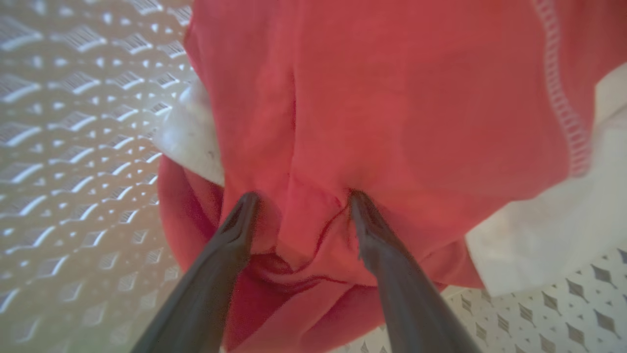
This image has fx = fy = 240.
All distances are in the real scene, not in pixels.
<question>Report the point-to-point distance between pixel (475, 323) and pixel (548, 317).</question>
<answer>Approx. 3.9 centimetres.</answer>
<question>Report the point-to-point distance between pixel (509, 299) and pixel (530, 297).</question>
<answer>Approx. 1.1 centimetres.</answer>
<question>Report the point-to-point distance between pixel (553, 294) and pixel (530, 335).</question>
<answer>Approx. 2.3 centimetres.</answer>
